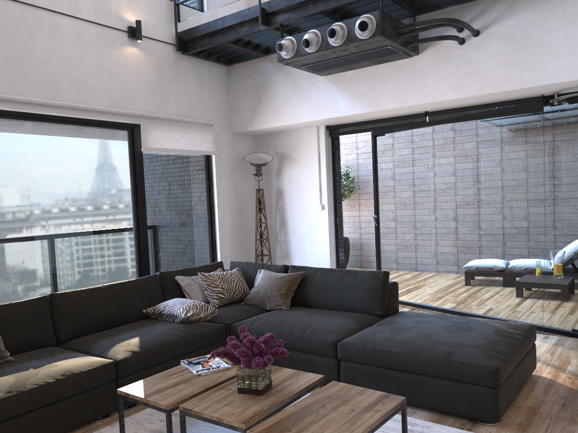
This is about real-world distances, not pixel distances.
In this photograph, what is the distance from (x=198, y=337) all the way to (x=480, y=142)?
3.25m

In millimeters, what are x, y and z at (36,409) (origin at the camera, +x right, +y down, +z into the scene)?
(-1363, 1001, 2700)

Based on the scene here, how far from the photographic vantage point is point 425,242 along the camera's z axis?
5498 millimetres

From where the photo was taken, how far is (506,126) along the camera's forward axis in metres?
4.66

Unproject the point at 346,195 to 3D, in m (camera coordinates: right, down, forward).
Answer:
(1.01, -0.49, 8.75)

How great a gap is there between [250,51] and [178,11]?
2.63 feet

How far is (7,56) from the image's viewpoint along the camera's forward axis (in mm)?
3739

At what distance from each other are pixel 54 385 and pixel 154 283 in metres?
1.52

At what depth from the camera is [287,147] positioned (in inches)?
225

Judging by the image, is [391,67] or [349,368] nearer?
[349,368]

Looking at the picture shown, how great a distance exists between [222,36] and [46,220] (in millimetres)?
2307

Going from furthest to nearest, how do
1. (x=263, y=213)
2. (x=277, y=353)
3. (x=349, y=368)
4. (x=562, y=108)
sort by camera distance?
(x=263, y=213) → (x=562, y=108) → (x=349, y=368) → (x=277, y=353)

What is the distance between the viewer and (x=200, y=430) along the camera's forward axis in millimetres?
2828

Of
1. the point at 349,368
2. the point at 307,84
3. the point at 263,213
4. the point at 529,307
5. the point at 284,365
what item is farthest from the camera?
the point at 263,213

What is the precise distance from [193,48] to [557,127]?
11.3 feet

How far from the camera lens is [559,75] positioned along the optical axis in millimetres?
3689

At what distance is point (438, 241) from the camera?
536 centimetres

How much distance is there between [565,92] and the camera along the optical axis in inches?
162

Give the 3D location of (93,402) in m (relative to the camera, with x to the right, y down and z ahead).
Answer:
(-1.15, 1.06, 2.95)

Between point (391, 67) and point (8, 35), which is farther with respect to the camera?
point (391, 67)

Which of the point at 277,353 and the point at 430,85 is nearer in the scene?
the point at 277,353

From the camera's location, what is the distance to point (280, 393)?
2.42 metres

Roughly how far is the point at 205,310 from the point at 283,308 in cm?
64
